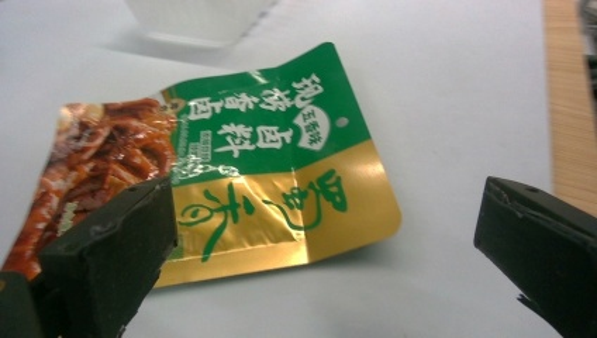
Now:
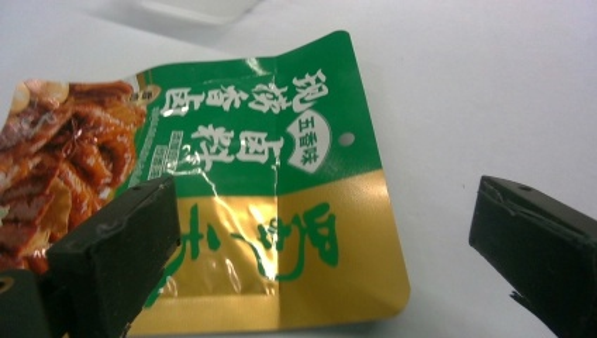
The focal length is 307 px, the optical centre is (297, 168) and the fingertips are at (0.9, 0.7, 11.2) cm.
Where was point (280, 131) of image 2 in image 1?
[288, 123]
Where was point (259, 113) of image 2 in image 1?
[270, 111]
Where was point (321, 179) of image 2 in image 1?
[326, 153]
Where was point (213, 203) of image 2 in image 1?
[244, 180]
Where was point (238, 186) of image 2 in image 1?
[262, 166]
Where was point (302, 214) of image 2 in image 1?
[315, 180]
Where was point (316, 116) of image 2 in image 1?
[315, 109]
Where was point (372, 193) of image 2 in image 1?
[367, 157]
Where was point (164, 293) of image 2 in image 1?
[216, 249]
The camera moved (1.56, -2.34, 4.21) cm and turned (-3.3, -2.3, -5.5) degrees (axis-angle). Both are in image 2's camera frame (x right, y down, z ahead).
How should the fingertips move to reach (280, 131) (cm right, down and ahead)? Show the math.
Match in image 1: (288, 123)
Lens distortion: small
Corrected for the turn = (288, 123) rotated by (3.3, 2.3, 5.5) degrees = (306, 105)
Disparity in x = 306 - 280 = 26 px
Pixels from centre = 306 - 297 = 9 px
Depth = (focal length * move right - pixels from centre * move ahead) / disparity = (307 * 1.56 - 9 * 4.21) / 26 = (478.92 - 37.89) / 26 = 441.03 / 26 = 17.0 cm
Right of the camera = (x - centre x) * depth / focal length = (280 - 297) * 17.0 / 307 = -0.9 cm
Down from the camera = (y - centre y) * depth / focal length = (131 - 168) * 17.0 / 307 = -2.0 cm
From the fingertips = (right, down, depth) - fingertips = (-0.9, -2.0, 17.0) - (0.9, 0.7, 11.2) = (-1.8, -2.7, 5.8) cm
Between the fingers? no
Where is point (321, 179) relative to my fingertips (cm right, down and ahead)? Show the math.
Match in image 1: (326, 153)
Lens distortion: small
Corrected for the turn = (326, 153) rotated by (3.3, 2.3, 5.5) degrees = (341, 139)
Disparity in y = 139 - 179 = -40 px
Pixels from centre = 139 - 168 = -29 px
Depth = (focal length * move down - pixels from centre * move ahead) / disparity = (307 * (-2.34) - (-29) * 4.21) / (-40) = (-718.38 - (-122.09)) / (-40) = -596.29 / (-40) = 14.9 cm
Right of the camera = (x - centre x) * depth / focal length = (321 - 297) * 14.9 / 307 = 1.2 cm
Down from the camera = (y - centre y) * depth / focal length = (179 - 168) * 14.9 / 307 = 0.5 cm
From the fingertips = (right, down, depth) - fingertips = (1.2, 0.5, 14.9) - (0.9, 0.7, 11.2) = (0.3, -0.2, 3.7) cm
Between the fingers? no
